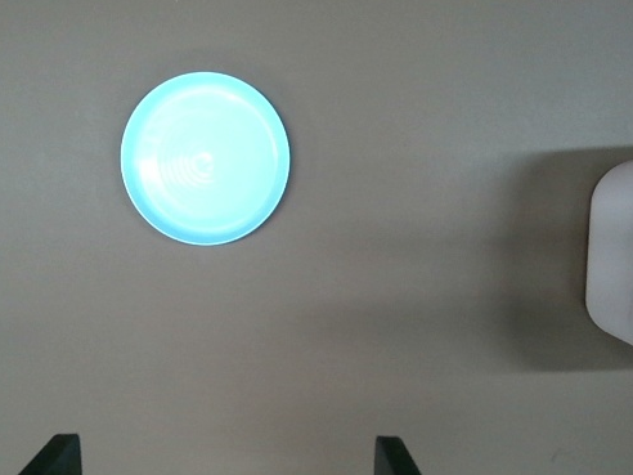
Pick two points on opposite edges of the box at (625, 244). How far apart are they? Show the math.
Real size ~ 18.5 cm
Edges: (625, 162), (625, 343)
Apparent size = 343 - 162 = 181 px
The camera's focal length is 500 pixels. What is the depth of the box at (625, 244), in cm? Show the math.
Depth = focal length * real size / apparent size = 500 * 18.5 / 181 = 51.1 cm
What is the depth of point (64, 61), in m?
0.548
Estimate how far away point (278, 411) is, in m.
0.604
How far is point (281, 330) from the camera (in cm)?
58.9
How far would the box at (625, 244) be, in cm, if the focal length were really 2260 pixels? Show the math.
Depth = focal length * real size / apparent size = 2260 * 18.5 / 181 = 231.0 cm
